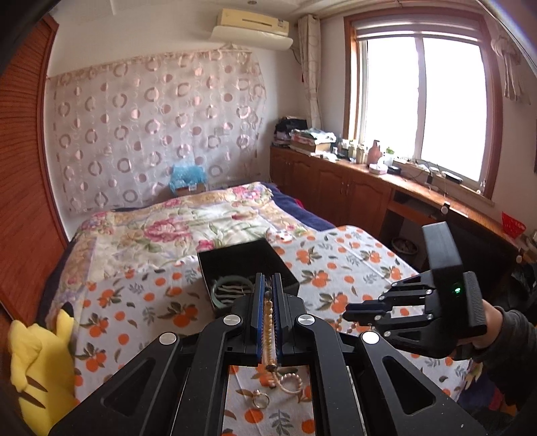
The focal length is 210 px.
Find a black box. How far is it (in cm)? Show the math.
Location: (247, 259)
Opposite edges: (200, 267), (287, 267)
Size in the image = 287 − 200 = 87 px
Physical size ≈ 14.8 cm
Distance = focal length × physical size ÷ size in the image = 210 × 14.8 ÷ 87 = 35.7 cm
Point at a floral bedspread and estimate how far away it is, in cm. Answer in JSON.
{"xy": [153, 236], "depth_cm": 97.0}
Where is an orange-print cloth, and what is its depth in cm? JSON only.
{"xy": [340, 267], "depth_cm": 40.1}
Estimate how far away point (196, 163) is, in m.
1.953
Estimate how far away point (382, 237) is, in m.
1.391
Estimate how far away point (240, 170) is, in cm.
218.6
